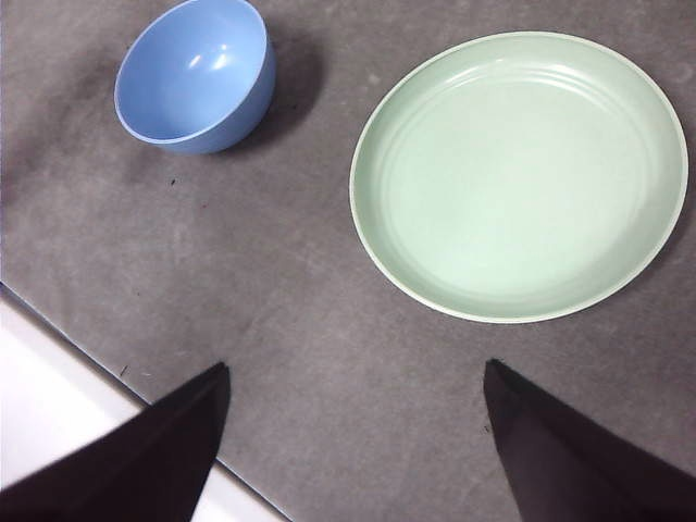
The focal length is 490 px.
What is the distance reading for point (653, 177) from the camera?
0.29 m

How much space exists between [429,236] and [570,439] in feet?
0.83

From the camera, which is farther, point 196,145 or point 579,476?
point 196,145

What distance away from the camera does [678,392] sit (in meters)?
0.26

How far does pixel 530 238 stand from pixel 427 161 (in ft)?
0.30

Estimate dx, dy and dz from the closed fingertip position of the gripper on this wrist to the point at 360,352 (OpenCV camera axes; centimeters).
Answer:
(0.2, 3.2, 19.8)

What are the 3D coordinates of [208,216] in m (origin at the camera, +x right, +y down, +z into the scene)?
(-0.119, -0.034, 0.393)

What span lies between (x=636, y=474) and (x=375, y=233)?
0.863ft

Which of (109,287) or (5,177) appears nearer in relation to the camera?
(109,287)

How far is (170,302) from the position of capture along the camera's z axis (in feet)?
1.24

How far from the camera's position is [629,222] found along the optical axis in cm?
29.3

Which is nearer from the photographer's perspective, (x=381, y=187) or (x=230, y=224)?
(x=381, y=187)

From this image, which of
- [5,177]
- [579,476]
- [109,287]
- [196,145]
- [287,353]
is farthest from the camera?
[5,177]

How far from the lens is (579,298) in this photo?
27.9 centimetres

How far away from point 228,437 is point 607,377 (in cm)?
23.7

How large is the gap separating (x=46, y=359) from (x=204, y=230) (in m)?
0.16

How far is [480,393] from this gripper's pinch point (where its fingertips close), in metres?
0.19

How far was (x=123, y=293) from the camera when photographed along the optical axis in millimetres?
393

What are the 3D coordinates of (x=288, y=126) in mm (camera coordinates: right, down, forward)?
(-55, -108, 400)

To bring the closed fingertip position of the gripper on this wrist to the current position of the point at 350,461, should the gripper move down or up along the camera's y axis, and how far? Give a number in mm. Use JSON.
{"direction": "down", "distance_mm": 94}

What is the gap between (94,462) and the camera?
78mm

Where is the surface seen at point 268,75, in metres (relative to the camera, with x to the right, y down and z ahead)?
(-0.066, -0.138, 0.369)

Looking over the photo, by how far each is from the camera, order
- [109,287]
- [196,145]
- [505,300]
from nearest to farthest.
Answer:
1. [505,300]
2. [196,145]
3. [109,287]

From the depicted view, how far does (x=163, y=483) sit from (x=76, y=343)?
14.02 inches

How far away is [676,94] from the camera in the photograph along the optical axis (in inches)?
12.44

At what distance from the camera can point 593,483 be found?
0.08 m

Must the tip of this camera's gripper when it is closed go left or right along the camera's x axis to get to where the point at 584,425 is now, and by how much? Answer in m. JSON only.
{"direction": "right", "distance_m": 0.040}
